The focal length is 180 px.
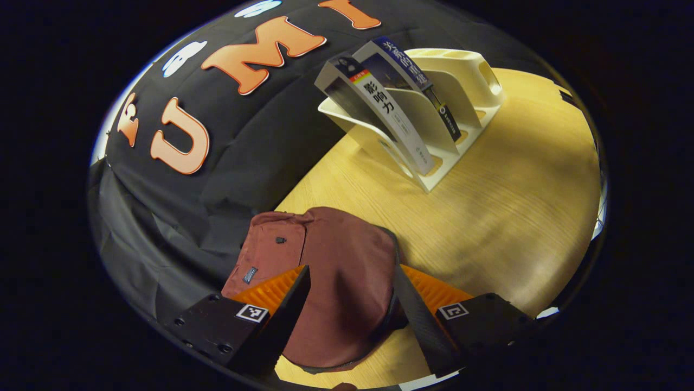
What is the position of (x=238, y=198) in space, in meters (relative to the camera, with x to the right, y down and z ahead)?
(-0.455, -0.006, 0.642)

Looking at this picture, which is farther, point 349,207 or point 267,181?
point 267,181

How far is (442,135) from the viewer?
0.728ft

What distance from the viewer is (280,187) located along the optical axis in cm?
69.2

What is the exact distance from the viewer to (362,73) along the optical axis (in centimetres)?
15.9

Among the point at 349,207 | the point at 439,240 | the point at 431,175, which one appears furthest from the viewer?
the point at 349,207

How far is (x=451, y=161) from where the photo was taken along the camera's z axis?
0.235 meters

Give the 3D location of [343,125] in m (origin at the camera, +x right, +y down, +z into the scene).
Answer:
(-0.004, -0.159, 0.300)

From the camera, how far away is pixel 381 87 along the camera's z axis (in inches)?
6.84

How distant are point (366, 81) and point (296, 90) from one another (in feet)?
1.467

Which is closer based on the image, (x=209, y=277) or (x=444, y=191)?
(x=444, y=191)

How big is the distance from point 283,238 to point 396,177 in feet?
0.886

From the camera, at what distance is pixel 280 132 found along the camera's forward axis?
55.0cm

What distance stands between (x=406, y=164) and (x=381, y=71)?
20.1cm

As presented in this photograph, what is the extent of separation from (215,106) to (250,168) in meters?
0.313

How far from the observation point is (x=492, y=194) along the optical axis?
17.3 cm

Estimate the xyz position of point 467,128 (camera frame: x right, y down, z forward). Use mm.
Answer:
(227, -150, 237)

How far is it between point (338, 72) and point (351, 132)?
0.155 metres

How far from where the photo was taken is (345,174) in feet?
1.545

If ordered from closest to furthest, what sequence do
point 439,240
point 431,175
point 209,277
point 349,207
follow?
point 439,240 → point 431,175 → point 349,207 → point 209,277

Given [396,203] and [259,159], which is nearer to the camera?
[396,203]

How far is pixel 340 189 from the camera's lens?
0.447 metres

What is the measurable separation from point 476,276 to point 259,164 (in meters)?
0.706
